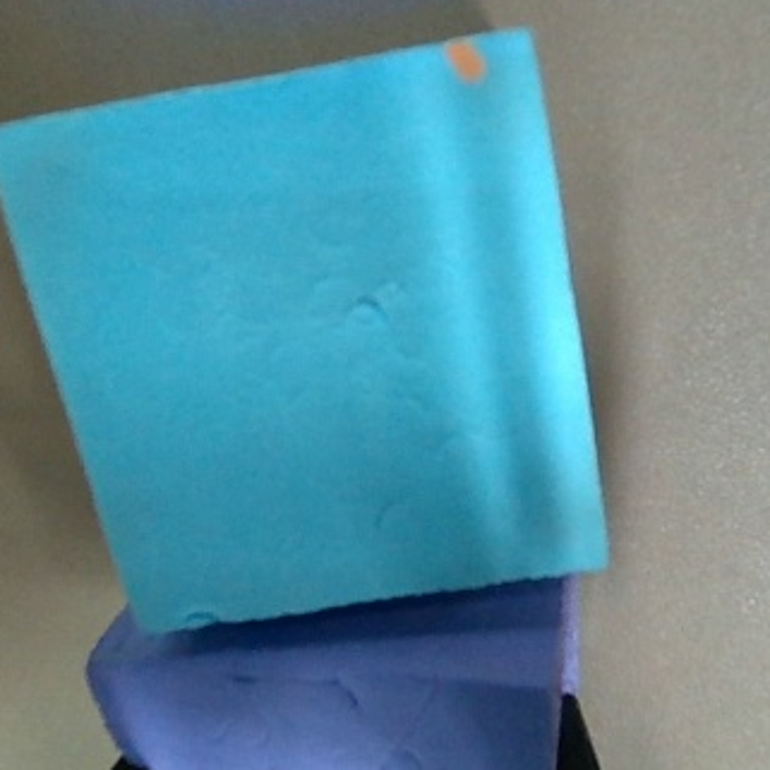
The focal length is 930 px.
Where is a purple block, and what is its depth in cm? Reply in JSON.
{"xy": [353, 761], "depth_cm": 12.3}
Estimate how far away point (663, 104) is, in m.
0.146
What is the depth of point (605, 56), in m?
0.145
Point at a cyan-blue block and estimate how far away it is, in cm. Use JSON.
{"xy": [298, 284], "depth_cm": 9.9}
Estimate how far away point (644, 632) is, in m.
0.176
